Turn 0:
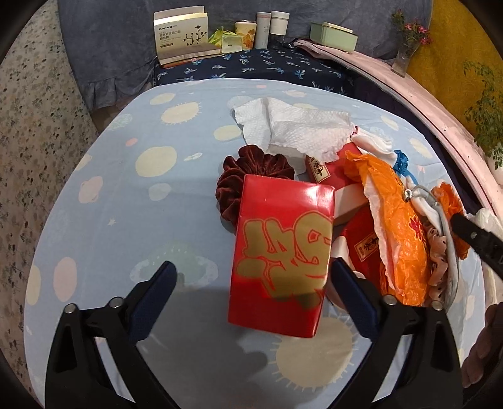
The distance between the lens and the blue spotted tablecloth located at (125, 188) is 18 centimetres.
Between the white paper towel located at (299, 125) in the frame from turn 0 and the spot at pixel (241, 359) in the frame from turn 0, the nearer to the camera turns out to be the spot at pixel (241, 359) in the frame from turn 0.
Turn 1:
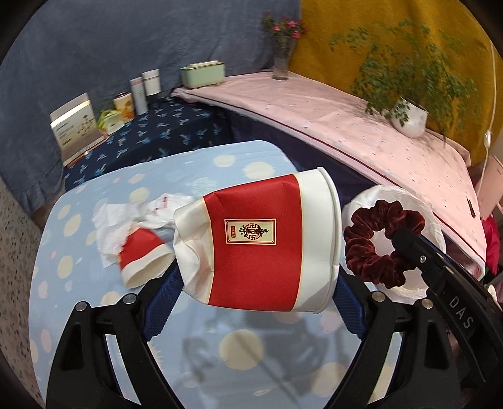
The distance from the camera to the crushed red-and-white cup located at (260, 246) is 10 centimetres.
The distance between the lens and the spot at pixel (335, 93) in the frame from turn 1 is 81 centimetres.
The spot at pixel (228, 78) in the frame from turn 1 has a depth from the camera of 92 centimetres.
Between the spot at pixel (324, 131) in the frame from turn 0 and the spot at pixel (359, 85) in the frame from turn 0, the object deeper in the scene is the spot at pixel (359, 85) in the frame from turn 0.
